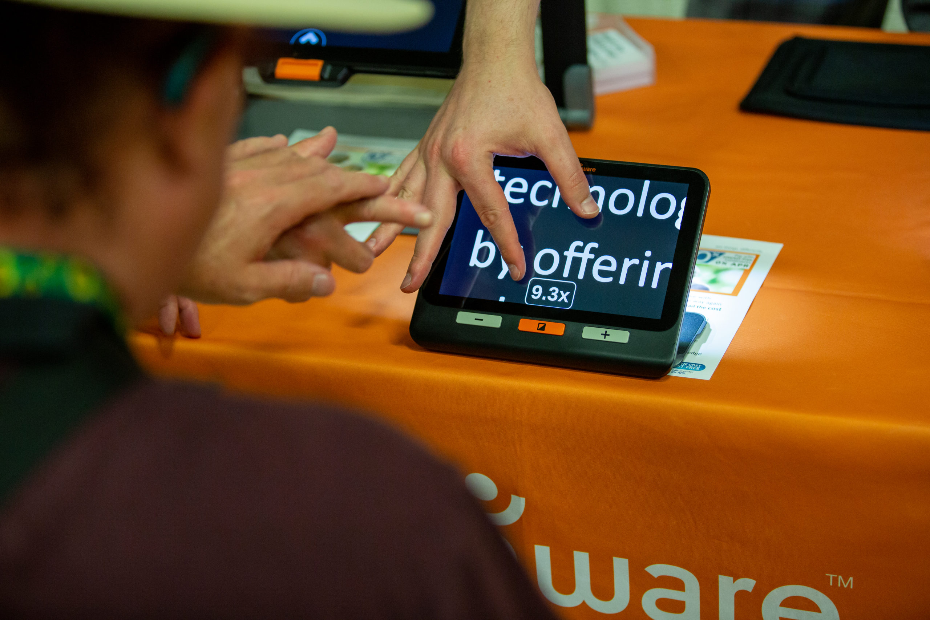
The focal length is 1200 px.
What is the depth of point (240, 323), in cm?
92.3
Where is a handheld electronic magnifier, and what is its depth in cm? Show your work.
Position in the image: (572, 273)
Edges: (413, 312), (698, 243)
Size in the image = sqrt((698 - 413)^2 + (312 - 243)^2) = 293 px
Physical size: about 20.9 cm
Depth = focal length * physical size / size in the image = 1200 * 20.9 / 293 = 85.6 cm
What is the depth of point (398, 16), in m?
0.52
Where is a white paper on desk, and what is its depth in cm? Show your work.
Position in the image: (723, 296)
Edges: (691, 377), (745, 240)
Size in the image = sqrt((745 - 691)^2 + (377 - 240)^2) = 147 px
Physical size: about 11.1 cm
Depth = focal length * physical size / size in the image = 1200 * 11.1 / 147 = 90.6 cm
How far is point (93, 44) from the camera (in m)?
0.51
